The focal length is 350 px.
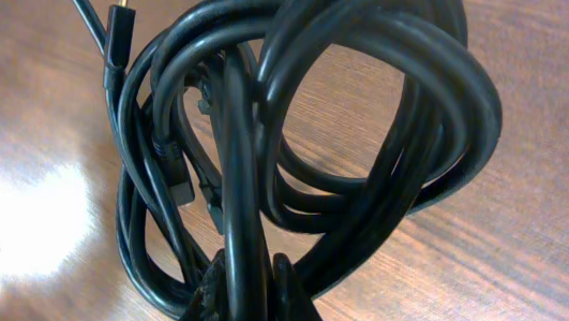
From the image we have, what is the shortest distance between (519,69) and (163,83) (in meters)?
0.250

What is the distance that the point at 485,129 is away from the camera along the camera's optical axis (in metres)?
0.088

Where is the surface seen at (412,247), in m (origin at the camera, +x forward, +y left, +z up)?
(0.260, -0.091, -0.062)

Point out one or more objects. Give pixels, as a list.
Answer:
- cables [349,95]

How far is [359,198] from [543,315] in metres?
0.211

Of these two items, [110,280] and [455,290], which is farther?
[110,280]

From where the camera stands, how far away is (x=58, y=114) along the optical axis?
1.234 ft

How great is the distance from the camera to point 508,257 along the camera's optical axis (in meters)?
0.243

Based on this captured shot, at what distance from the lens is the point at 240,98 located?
0.255 ft

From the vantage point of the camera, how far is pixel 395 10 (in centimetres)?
7.4

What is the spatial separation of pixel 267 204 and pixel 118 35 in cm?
7.6

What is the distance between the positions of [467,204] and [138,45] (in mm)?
332

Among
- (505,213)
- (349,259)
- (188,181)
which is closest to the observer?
(349,259)

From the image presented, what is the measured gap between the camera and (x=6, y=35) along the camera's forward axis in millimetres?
416

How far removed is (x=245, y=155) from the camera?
7.4 centimetres

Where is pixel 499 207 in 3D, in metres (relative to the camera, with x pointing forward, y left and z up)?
(0.246, -0.145, -0.032)

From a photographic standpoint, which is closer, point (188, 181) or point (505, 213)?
point (188, 181)

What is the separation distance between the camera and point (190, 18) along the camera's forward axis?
86 millimetres
